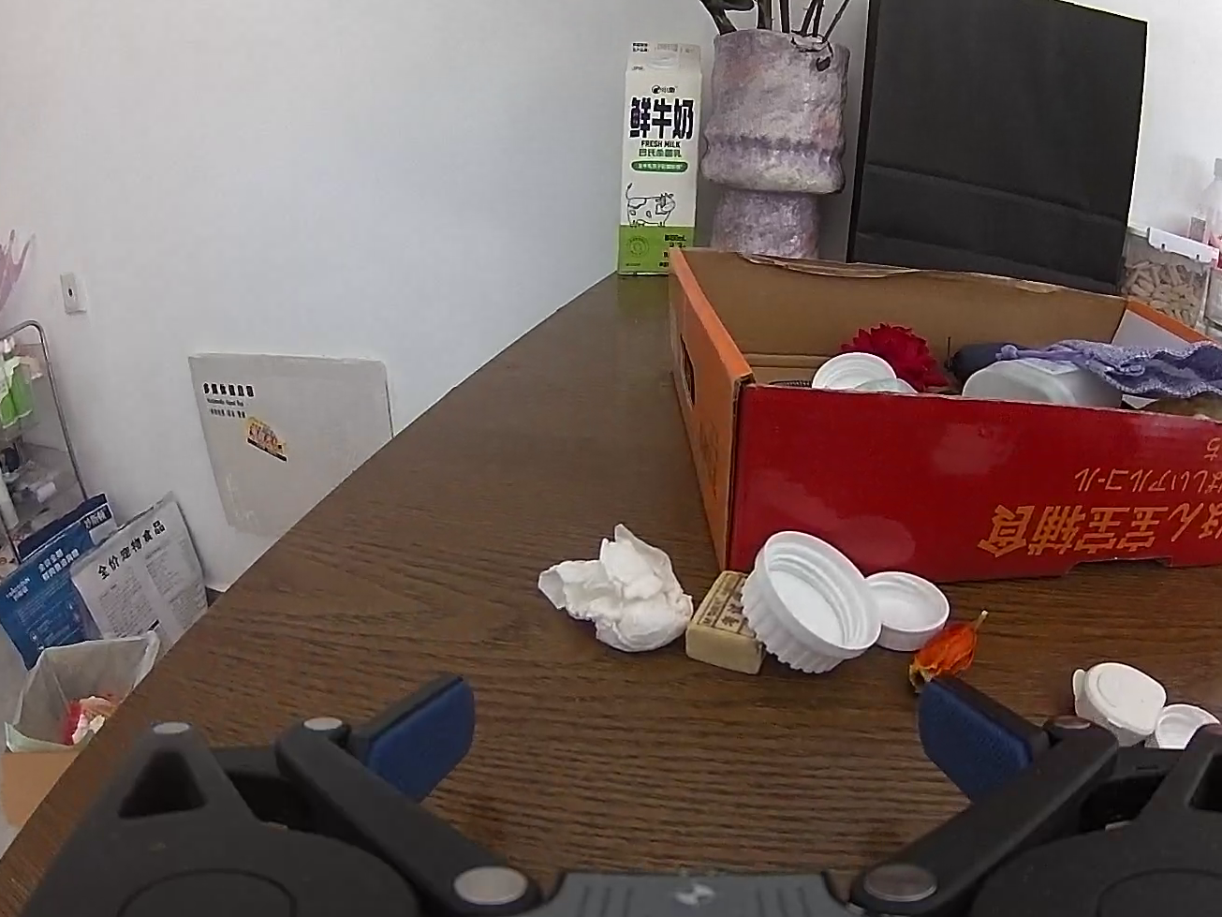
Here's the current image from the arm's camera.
estimated depth of the small white cap located at (1122, 700) = 17 cm
the red cardboard box located at (929, 484) ↔ the small white cap located at (1122, 700) distance = 9 cm
the tissue located at (627, 590) width (real) = 3 cm
